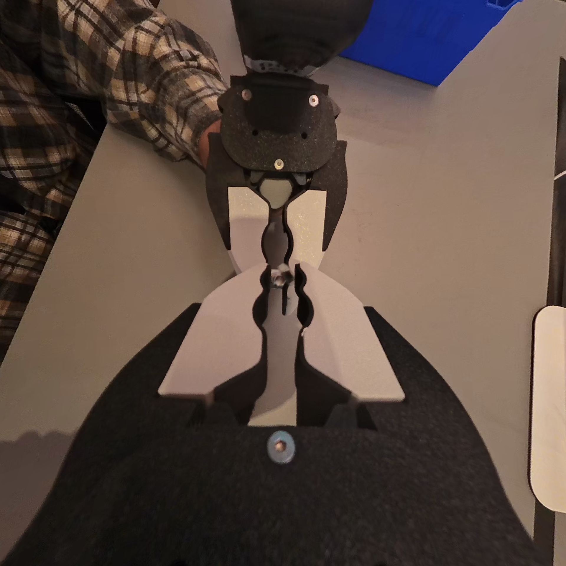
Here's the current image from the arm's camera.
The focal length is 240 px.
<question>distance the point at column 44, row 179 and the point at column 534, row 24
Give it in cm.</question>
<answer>Around 73.7 cm.</answer>
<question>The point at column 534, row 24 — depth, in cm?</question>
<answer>Depth: 37.0 cm.</answer>
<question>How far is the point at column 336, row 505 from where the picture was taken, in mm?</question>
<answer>42 mm, roughly.</answer>
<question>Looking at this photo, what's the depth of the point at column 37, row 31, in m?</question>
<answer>That's 0.235 m.</answer>
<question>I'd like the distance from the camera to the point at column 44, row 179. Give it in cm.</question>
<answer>It's about 28.4 cm away.</answer>
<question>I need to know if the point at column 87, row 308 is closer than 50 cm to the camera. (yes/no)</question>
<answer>Yes.</answer>
